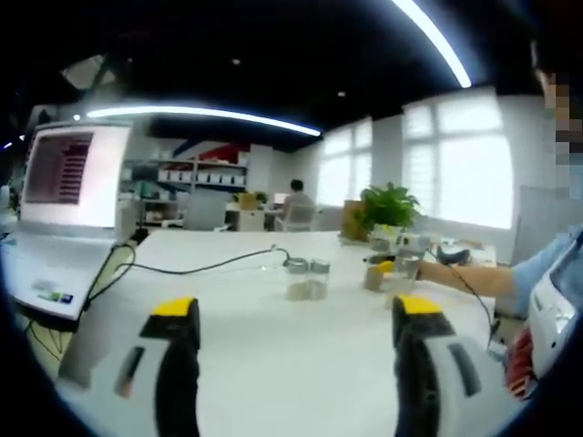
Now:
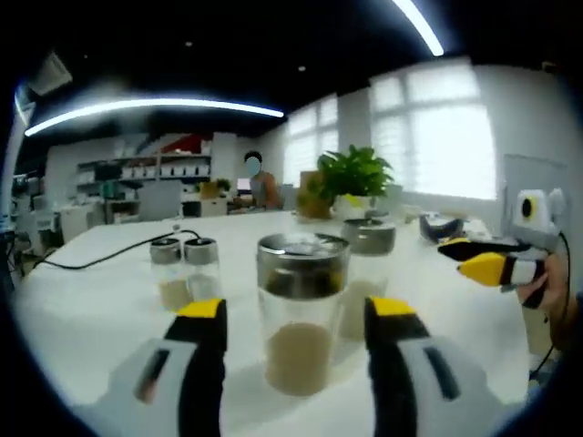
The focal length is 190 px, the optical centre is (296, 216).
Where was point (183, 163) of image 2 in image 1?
[220, 171]
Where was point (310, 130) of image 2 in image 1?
[345, 152]
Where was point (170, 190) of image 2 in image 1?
[219, 201]
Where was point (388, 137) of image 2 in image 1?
[418, 165]
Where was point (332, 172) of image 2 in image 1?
[373, 205]
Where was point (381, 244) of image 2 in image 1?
[411, 267]
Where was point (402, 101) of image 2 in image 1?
[432, 130]
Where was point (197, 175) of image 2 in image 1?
[232, 184]
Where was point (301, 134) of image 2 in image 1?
[336, 154]
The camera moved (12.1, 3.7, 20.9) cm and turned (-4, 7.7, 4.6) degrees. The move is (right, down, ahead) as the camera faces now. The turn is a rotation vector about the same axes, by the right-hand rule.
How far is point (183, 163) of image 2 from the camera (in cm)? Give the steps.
Match in image 1: (220, 171)
Lens distortion: too large to triangulate
Estimated depth ≈ 418.7 cm
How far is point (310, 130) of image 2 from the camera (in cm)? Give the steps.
Match in image 1: (345, 152)
Lens distortion: too large to triangulate
Estimated depth ≈ 352.0 cm
